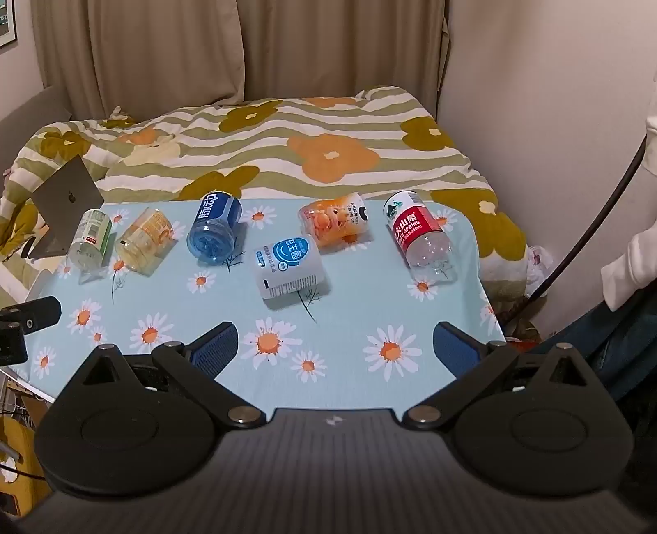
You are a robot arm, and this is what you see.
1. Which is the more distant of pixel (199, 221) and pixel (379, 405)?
Pixel (199, 221).
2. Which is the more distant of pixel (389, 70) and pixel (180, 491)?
Pixel (389, 70).
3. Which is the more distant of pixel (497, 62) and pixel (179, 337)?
Pixel (497, 62).
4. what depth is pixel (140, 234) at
14.2 inches.
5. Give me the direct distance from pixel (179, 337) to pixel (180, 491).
13.0 inches.
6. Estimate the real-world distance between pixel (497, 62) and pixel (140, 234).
45.0 inches.
